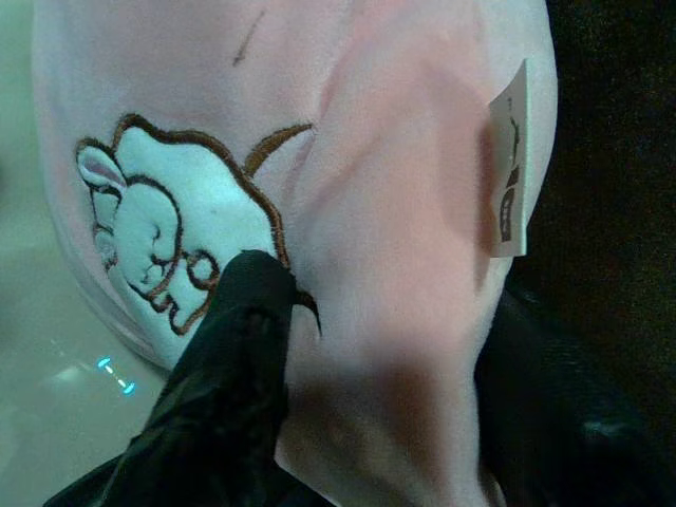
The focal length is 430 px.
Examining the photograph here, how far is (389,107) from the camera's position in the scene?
7.8cm

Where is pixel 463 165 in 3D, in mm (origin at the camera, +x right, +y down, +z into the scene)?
(21, -14, 72)

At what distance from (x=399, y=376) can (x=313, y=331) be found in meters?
0.019

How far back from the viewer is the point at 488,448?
0.065 m

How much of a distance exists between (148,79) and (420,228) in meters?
0.074

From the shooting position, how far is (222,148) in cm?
9.6

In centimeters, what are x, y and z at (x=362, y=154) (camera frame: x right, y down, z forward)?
(0.4, -1.7, 7.9)

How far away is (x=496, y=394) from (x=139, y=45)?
103mm

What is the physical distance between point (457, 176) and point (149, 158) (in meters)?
0.075

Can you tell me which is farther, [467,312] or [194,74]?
[194,74]

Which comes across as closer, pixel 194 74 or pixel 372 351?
pixel 372 351

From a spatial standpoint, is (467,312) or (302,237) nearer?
(467,312)

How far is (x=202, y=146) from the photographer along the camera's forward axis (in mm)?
98

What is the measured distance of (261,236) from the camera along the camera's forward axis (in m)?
0.096

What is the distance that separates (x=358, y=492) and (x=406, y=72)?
0.076 meters

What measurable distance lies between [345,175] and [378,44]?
0.082ft

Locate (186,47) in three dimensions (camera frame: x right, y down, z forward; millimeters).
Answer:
(-33, -43, 93)

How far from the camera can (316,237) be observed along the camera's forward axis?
0.085 m

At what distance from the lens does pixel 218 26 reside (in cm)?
8.8

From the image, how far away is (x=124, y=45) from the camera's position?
0.329ft

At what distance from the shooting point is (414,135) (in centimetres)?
7.5
